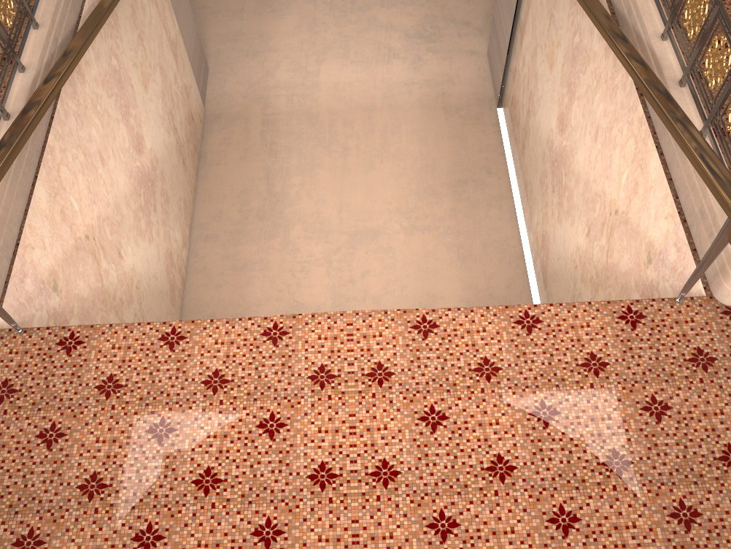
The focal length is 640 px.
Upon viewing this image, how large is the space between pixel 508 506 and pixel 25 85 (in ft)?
13.0

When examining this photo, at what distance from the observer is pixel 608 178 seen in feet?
16.5

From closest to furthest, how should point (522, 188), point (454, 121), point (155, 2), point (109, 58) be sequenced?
point (109, 58) < point (155, 2) < point (522, 188) < point (454, 121)

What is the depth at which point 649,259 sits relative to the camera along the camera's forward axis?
4.31 m

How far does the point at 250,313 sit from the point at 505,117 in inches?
167

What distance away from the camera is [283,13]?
1009 cm

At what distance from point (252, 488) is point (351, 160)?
231 inches

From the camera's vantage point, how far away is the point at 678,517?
2896 millimetres

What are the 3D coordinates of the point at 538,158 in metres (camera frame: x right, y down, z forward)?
(1.85, -1.23, 7.08)

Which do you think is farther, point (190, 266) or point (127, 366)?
point (190, 266)

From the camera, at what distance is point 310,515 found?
116 inches

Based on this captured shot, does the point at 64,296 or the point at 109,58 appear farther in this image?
the point at 109,58

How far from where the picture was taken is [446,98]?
8.95m

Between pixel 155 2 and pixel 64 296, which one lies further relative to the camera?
pixel 155 2

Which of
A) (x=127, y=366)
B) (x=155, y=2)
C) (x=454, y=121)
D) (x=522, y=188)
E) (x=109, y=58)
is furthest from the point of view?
(x=454, y=121)

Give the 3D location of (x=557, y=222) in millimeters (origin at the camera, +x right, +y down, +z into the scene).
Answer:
(1883, -504, 6389)

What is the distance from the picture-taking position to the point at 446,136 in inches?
337

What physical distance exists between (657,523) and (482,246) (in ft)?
16.0

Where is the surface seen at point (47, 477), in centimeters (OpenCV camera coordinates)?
(-158, 100, 311)

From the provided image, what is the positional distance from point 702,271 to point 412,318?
151cm

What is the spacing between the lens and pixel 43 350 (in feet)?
11.5

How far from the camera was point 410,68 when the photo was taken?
9.31 meters

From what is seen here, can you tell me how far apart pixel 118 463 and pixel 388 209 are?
17.3ft
